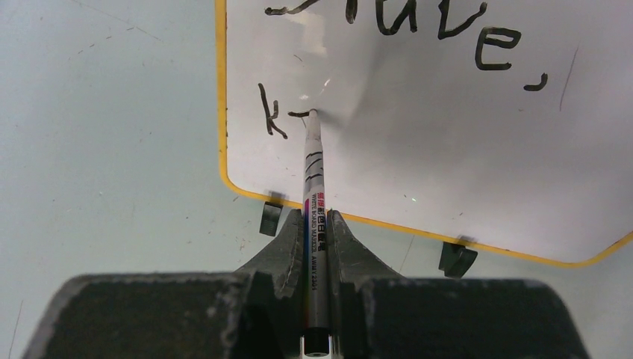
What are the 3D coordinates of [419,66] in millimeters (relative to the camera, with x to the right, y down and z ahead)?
(51, -58, 162)

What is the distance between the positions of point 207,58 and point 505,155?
0.795 ft

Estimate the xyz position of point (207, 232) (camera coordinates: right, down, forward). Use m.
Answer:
(-0.091, 0.042, 0.263)

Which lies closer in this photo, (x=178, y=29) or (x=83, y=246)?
(x=83, y=246)

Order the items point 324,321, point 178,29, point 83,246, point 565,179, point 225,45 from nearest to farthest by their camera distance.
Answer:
point 324,321 < point 225,45 < point 565,179 < point 83,246 < point 178,29

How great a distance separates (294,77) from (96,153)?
19.6 centimetres

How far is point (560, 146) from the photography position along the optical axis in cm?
18.1

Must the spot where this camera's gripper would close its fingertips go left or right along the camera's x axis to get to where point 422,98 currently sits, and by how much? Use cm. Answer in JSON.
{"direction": "right", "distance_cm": 5.6}

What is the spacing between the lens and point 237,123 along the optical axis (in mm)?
202

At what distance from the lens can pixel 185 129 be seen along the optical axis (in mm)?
270

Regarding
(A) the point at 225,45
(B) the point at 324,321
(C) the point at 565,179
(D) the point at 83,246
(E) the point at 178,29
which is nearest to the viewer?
(B) the point at 324,321

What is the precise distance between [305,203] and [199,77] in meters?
0.197

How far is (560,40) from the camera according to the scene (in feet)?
0.476

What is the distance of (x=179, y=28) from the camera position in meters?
0.278

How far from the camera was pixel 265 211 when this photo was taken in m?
0.243

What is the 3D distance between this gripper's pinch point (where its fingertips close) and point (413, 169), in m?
0.087

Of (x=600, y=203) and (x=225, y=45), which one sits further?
(x=600, y=203)

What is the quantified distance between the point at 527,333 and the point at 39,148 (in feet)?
1.129

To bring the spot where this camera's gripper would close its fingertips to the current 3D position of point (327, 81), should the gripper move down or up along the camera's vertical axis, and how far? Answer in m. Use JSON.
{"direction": "up", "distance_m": 0.071}

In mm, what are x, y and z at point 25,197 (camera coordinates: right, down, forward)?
(-238, 14, 258)

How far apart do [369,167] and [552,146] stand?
0.345 ft

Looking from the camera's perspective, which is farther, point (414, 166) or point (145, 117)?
point (145, 117)

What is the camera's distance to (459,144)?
19.0cm

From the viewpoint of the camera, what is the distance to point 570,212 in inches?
8.32

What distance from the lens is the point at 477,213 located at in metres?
0.224

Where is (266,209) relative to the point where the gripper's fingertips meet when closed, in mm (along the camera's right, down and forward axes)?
(-39, 4, 93)

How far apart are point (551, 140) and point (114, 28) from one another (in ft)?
1.117
